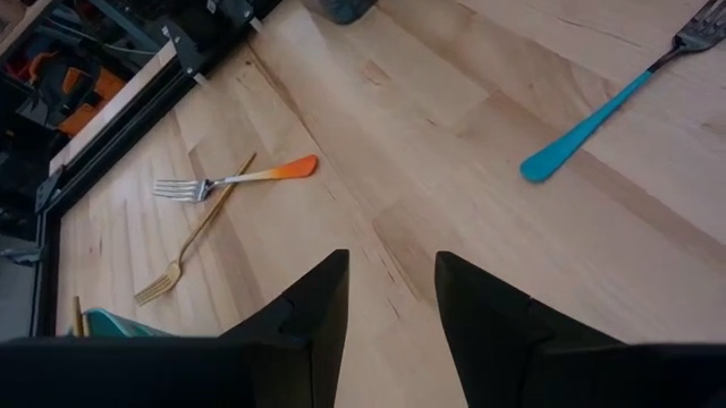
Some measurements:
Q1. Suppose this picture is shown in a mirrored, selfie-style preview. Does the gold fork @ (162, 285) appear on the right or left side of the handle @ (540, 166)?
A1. right

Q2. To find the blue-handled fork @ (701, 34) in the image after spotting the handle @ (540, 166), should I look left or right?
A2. right

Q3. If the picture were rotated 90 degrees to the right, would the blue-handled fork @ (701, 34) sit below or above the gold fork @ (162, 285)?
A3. below

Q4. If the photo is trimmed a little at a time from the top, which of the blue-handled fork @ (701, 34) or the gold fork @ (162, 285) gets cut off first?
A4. the blue-handled fork

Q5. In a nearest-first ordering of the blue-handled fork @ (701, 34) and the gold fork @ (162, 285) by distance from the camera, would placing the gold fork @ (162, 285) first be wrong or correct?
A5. wrong

